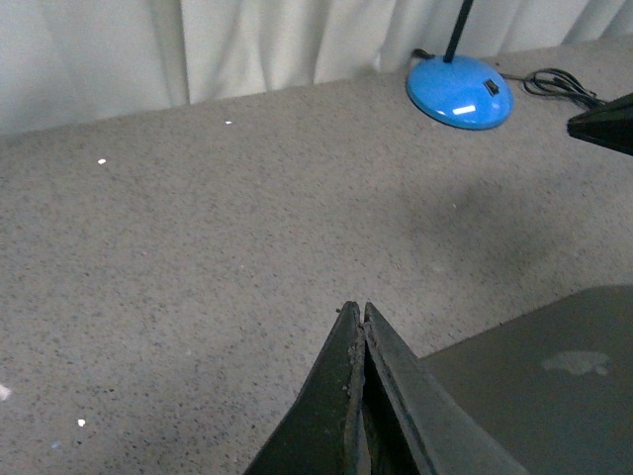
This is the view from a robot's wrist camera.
So how much further back is the point at x=388, y=42 than the point at x=148, y=62, then? A rough figure will do.
Answer:
106mm
Could you work out the distance between the point at x=369, y=66 and the point at x=388, y=42? A rough figure will do.
Answer:
37mm
How far off is the point at x=369, y=66 from whoever took this picture? A rough figure will do.
Answer:
519mm
